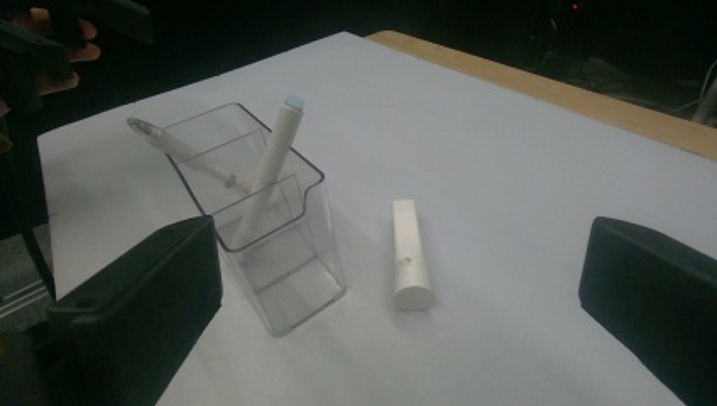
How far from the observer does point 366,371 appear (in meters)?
0.215

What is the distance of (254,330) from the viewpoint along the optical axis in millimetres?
242

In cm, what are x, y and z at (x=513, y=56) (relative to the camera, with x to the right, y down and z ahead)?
(73.3, -69.1, 172.8)

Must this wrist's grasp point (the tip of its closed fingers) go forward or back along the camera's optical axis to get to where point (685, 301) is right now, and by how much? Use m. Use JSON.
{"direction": "back", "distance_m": 0.049}

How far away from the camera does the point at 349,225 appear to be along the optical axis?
0.307 metres

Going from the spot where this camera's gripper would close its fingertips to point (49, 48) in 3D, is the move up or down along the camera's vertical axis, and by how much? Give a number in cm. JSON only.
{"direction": "up", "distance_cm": 9.9}

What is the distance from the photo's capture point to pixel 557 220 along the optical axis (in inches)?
11.41

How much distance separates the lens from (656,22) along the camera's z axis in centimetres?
157.6

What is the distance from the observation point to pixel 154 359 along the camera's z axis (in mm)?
63

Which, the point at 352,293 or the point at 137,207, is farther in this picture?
the point at 137,207

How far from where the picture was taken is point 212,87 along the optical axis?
542 mm

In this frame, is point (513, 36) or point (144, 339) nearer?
point (144, 339)

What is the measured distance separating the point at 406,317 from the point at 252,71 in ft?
1.571

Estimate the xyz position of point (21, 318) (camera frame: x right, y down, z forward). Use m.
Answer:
(-0.979, 0.337, 1.062)

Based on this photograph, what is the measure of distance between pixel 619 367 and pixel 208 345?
9.64 inches

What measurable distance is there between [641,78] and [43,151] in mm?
2203

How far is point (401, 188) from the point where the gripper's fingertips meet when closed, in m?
0.226

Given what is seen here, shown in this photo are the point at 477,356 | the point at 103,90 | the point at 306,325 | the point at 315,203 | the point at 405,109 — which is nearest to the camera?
the point at 315,203

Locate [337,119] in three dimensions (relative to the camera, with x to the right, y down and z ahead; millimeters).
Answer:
(-25, -100, 441)

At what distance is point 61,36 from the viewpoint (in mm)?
290

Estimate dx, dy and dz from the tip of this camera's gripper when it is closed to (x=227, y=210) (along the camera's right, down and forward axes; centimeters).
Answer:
(-8.4, -0.2, 9.9)

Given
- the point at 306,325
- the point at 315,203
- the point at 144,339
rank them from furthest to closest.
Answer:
the point at 306,325
the point at 315,203
the point at 144,339

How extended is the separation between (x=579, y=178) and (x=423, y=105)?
19.6cm

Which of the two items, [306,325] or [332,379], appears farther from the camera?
[306,325]

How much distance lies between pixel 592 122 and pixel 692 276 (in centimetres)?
39.0

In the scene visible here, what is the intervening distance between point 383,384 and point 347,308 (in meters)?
0.055

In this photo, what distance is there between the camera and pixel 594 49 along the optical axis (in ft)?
6.174
